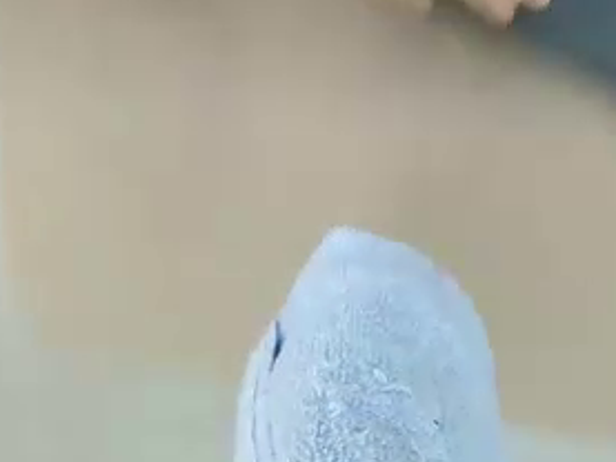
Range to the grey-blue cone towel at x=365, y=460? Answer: I'd say 14.1 centimetres.
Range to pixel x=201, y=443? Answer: I'd say 161.0 centimetres.
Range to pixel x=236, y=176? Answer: I'd say 50.9 centimetres.
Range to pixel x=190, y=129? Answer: I'd say 50.8 centimetres.
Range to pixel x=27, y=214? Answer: I'd say 55.8 centimetres.
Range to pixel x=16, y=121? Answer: I'd say 53.9 centimetres.
